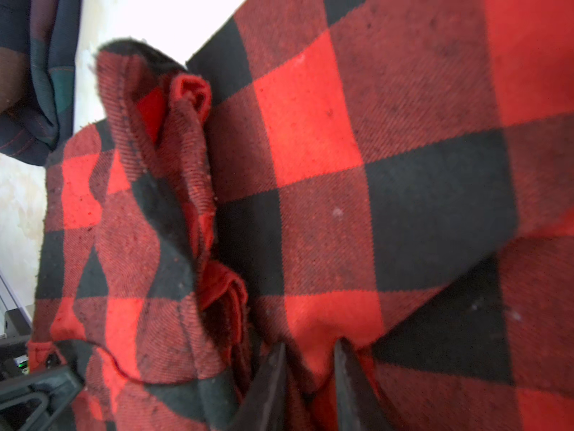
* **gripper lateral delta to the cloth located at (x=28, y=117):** Left: 218 mm
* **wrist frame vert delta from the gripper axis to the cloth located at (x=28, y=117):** Up: 67 mm
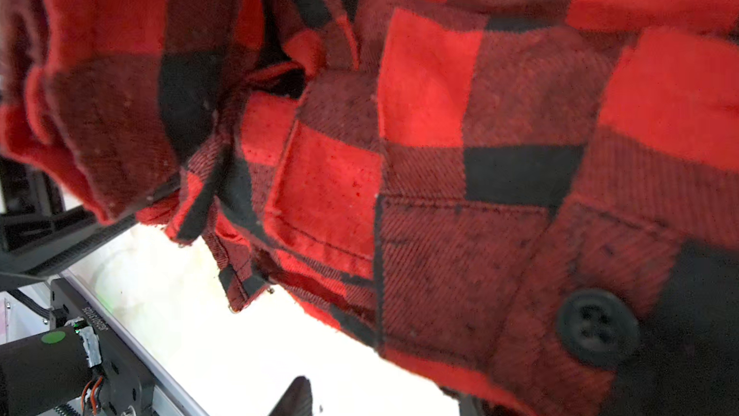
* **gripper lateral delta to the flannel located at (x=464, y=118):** Right: 21 mm
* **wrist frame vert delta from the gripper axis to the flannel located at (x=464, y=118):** Up: 71 mm
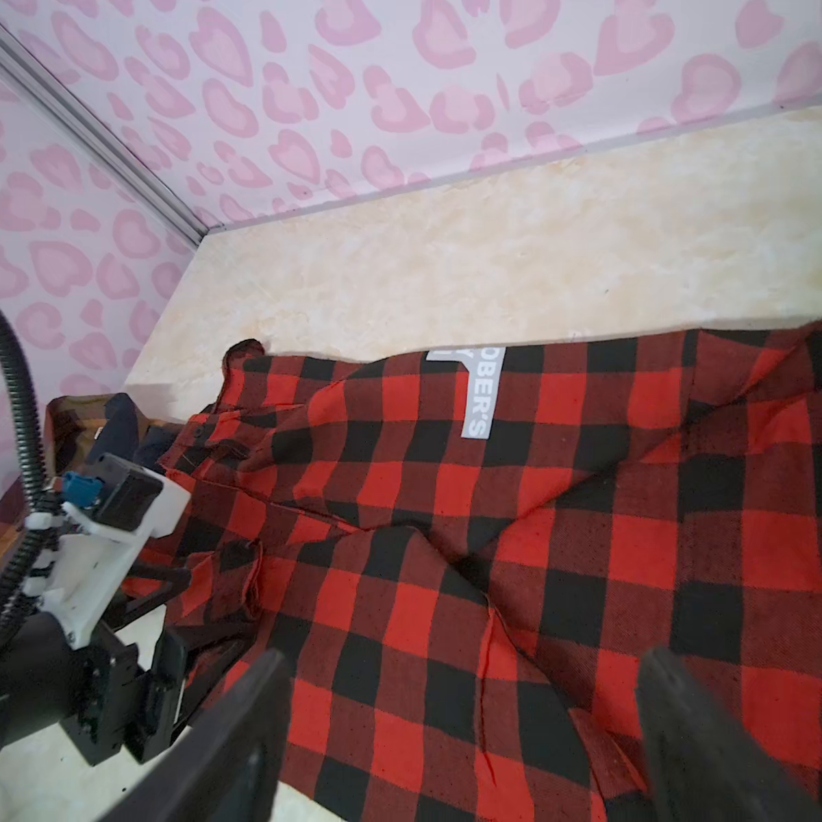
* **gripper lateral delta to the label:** Right: 25 mm
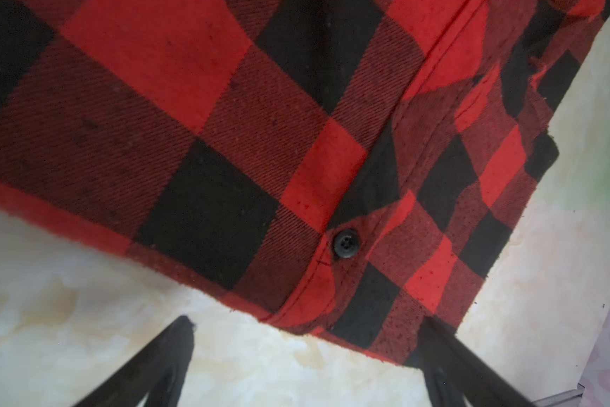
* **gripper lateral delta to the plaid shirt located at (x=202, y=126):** Left: 37 mm
